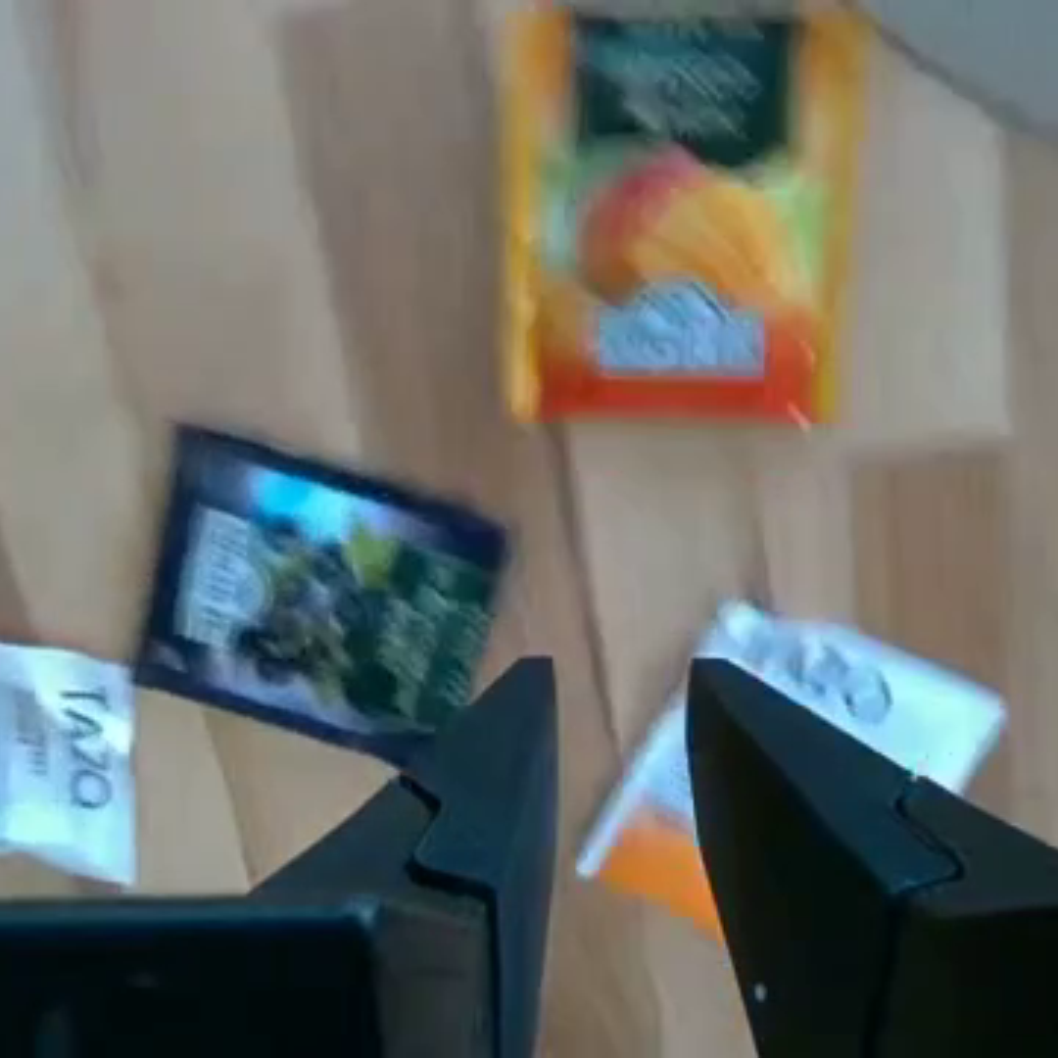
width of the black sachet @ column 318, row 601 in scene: 2.9 in.
